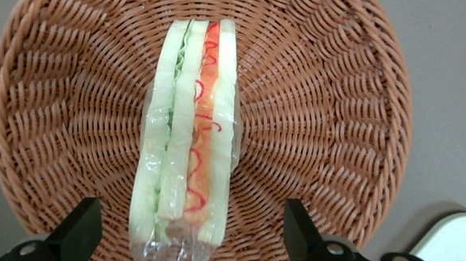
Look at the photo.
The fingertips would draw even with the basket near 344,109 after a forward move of 3.6 inches.
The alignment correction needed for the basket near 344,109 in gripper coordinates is 4.5 inches right and 1.3 inches up.
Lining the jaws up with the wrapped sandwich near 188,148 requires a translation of 0.1 inches left and 1.1 inches up.
